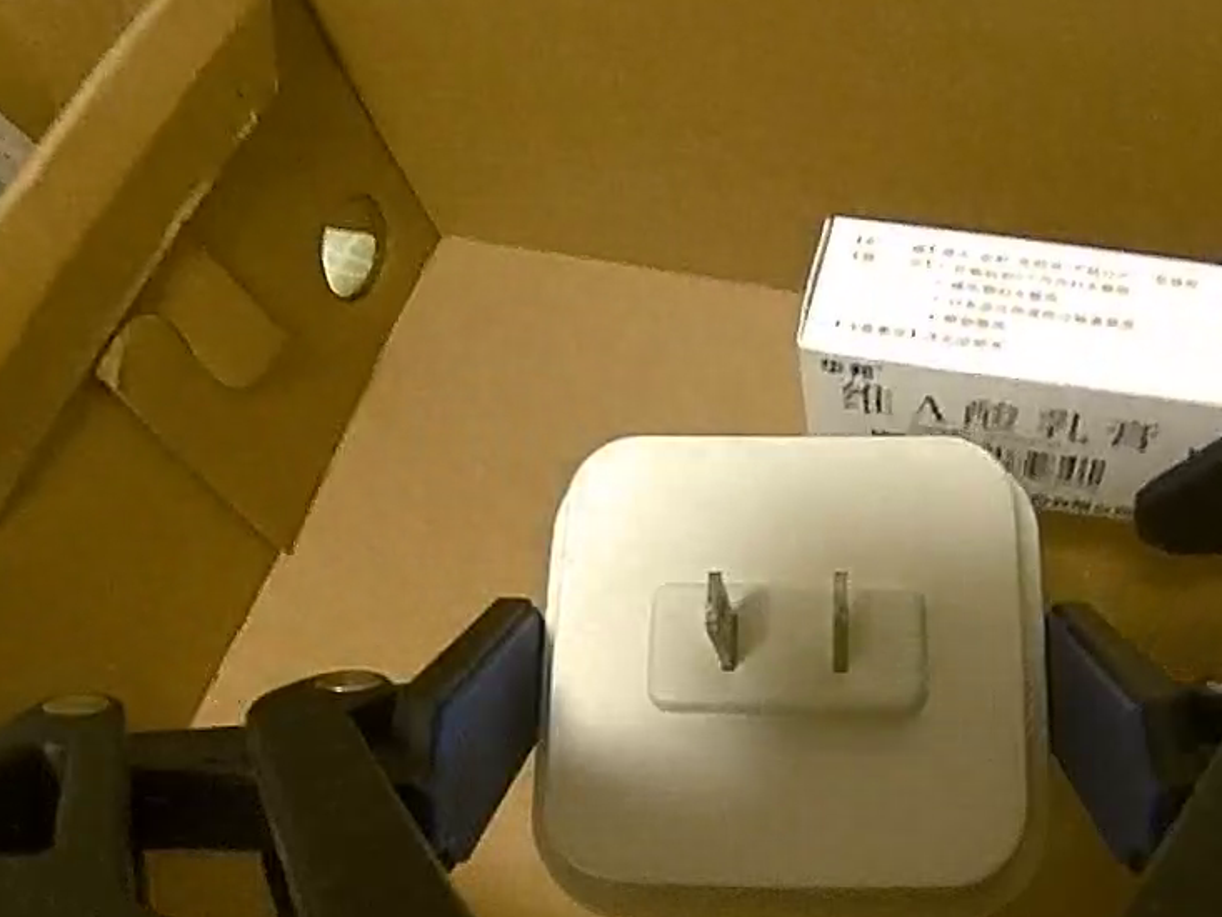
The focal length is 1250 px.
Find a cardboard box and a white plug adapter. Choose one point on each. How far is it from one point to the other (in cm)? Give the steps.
Cardboard box: pixel (172, 474), depth ≈ 26.0 cm
White plug adapter: pixel (792, 641), depth ≈ 13.5 cm
Difference in the image plane ≈ 14.3 cm
Depth difference = 26.0 − 13.5 = 12.5 cm
Distance = √(difference in the image plane² + depth difference²) = √(14.3² + 12.5²) = 19.0 cm
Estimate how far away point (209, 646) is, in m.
0.28
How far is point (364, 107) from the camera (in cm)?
31.2
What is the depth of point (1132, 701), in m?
0.11
